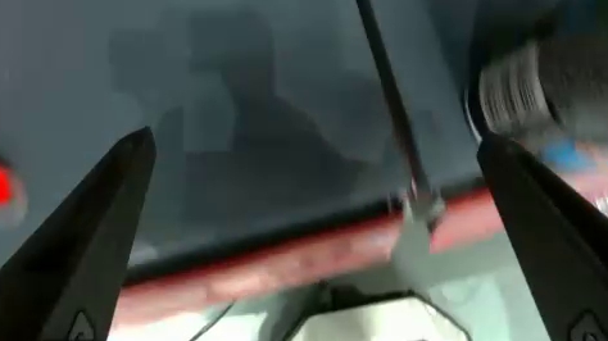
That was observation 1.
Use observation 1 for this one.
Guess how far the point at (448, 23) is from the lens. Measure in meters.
roughly 0.186 m
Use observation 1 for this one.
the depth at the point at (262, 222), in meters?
roughly 0.165 m
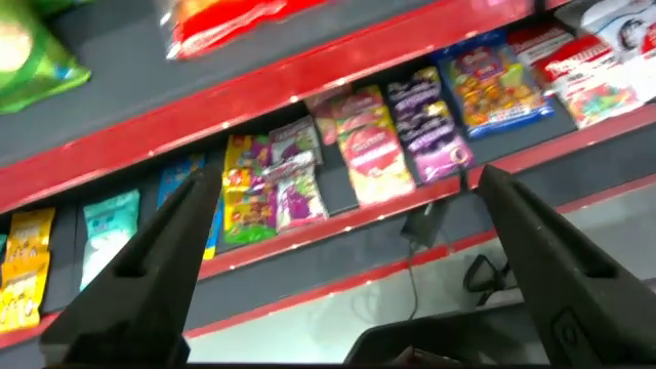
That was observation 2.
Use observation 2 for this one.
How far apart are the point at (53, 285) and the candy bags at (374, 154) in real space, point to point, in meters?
roughly 0.790 m
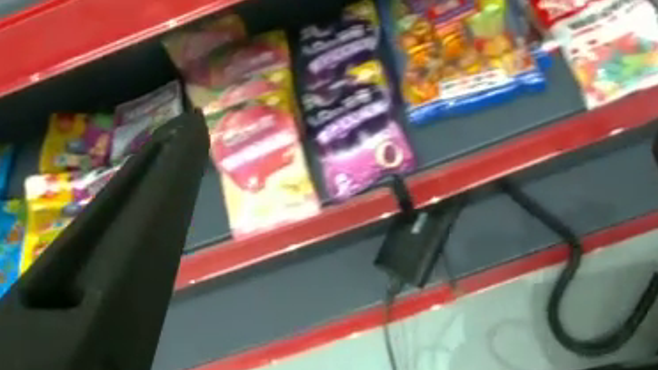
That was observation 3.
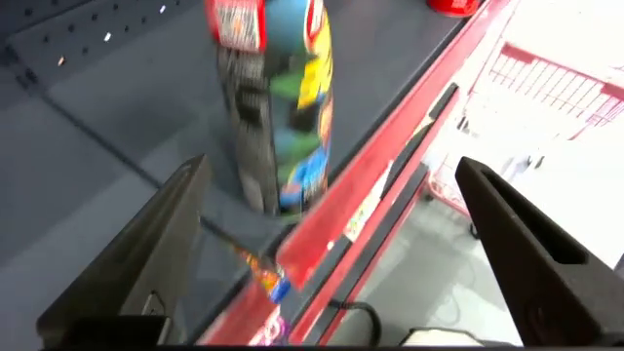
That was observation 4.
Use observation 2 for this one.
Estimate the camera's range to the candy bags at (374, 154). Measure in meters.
roughly 0.672 m
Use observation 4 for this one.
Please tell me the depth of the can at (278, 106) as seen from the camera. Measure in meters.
roughly 0.153 m
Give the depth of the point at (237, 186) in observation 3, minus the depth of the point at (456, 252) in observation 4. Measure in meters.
-0.506 m
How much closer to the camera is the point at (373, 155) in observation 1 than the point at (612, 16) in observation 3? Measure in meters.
0.451 m
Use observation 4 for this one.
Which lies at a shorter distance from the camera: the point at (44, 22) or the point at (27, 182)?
the point at (27, 182)
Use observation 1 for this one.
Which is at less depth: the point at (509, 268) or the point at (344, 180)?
the point at (344, 180)
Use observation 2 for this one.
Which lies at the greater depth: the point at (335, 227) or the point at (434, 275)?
the point at (434, 275)
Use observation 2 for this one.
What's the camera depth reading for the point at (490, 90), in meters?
roughly 0.672 m
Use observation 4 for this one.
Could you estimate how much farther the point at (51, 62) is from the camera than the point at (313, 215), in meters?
roughly 0.068 m
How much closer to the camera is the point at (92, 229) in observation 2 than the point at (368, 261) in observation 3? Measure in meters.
0.303 m
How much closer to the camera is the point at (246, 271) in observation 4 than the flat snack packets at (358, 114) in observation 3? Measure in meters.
0.492 m
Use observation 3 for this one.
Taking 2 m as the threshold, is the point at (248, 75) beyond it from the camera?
no
